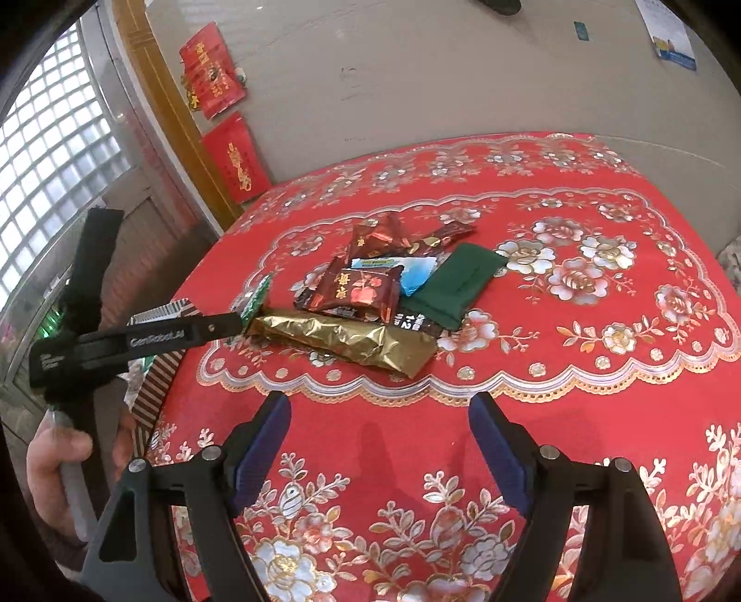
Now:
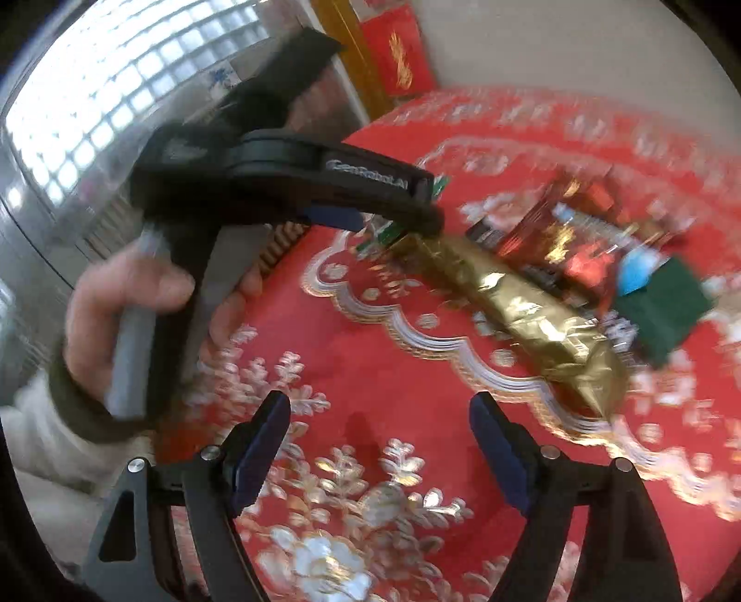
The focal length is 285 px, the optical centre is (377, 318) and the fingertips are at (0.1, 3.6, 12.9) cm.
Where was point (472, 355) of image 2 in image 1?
[313, 382]
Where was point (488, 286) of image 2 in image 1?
[310, 334]
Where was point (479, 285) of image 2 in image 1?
[305, 335]
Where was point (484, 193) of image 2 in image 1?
[306, 269]
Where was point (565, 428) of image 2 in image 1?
[390, 399]
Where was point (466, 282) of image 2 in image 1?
[297, 337]
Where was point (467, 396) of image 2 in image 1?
[319, 407]
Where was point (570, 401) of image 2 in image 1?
[390, 381]
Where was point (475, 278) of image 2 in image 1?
[301, 332]
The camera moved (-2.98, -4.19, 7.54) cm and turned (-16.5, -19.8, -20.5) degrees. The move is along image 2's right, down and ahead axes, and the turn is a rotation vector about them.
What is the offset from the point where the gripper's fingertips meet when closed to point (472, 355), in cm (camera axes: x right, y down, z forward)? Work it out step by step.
Match in image 1: (313, 382)
Lens distortion: too large to triangulate
Depth ≈ 15.4 cm
Right of the camera ≈ 5.3 cm
Down from the camera ≈ 2.1 cm
Offset = (right, down, depth) - fingertips = (5.3, 2.1, 15.4) - (0.1, 3.6, 12.9) = (5.2, -1.5, 2.5) cm
Between the fingers? no
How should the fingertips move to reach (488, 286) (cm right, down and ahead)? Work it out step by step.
Match in image 1: (310, 334)
Lens distortion: too large to triangulate
Depth ≈ 14.1 cm
Right of the camera ≈ 5.8 cm
Down from the camera ≈ -1.7 cm
Offset = (right, down, depth) - fingertips = (5.8, -1.7, 14.1) - (0.1, 3.6, 12.9) = (5.7, -5.3, 1.2) cm
Between the fingers? no
